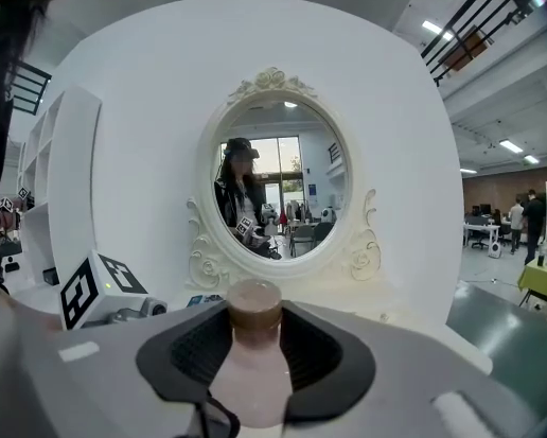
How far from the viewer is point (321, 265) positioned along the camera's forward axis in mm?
486

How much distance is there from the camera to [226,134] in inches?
19.72

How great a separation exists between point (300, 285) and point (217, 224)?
13.14 inches

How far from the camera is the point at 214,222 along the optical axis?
19.05 inches

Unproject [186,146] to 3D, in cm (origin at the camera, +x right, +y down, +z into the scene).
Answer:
(-30.7, -26.0, 49.5)

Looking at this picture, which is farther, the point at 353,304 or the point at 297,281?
the point at 297,281

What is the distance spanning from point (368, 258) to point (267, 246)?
0.336 metres

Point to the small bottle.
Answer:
(253, 367)

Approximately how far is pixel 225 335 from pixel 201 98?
2.286 ft

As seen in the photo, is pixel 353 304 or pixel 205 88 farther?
pixel 205 88

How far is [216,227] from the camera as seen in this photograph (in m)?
0.483

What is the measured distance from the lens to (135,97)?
49.8 centimetres

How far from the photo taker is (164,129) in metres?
0.498

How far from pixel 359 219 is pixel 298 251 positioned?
0.224 m

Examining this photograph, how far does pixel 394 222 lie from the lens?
0.489m

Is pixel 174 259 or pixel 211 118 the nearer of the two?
pixel 211 118

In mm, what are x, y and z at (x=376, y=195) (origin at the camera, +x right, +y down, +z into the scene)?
(337, -76, 480)

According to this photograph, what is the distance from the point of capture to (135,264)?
542mm
